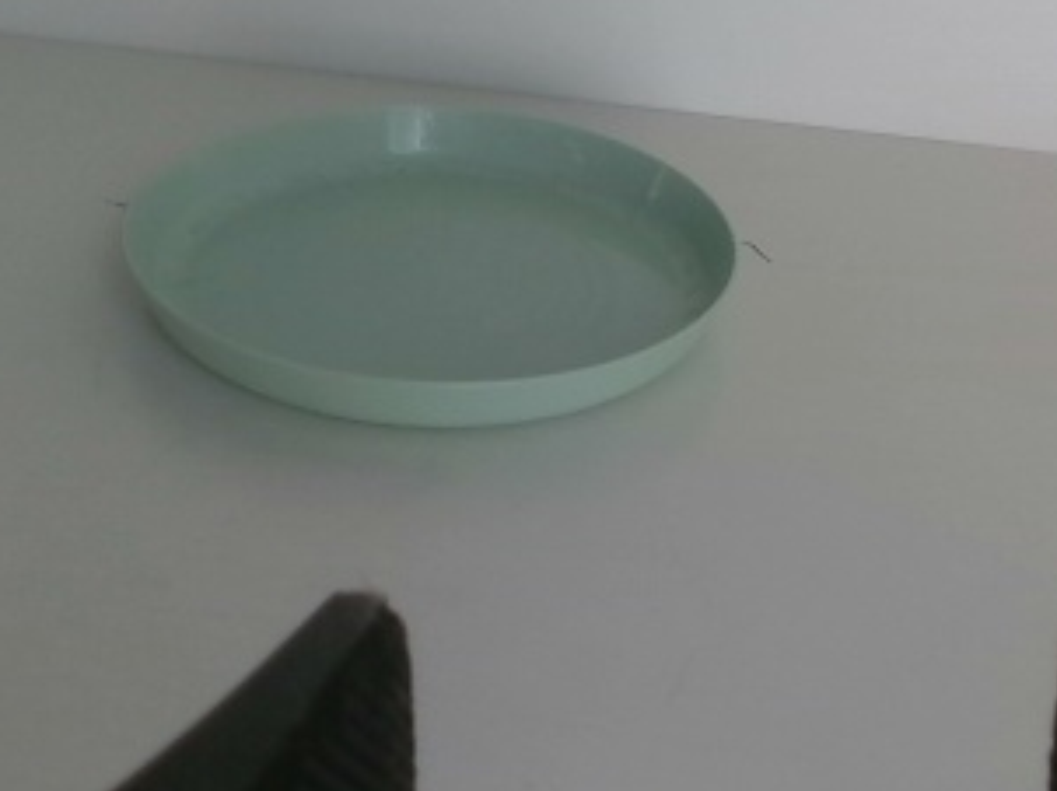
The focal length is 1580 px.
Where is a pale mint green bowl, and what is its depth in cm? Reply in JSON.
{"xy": [425, 264], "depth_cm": 49.9}
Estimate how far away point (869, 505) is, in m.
0.41
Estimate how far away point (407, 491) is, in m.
0.40
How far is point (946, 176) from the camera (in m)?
0.62
